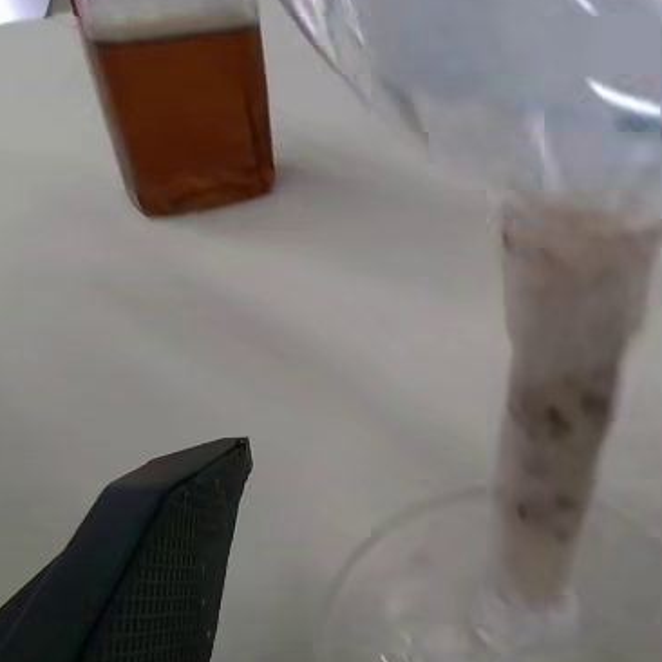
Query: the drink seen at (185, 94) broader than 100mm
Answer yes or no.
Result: No
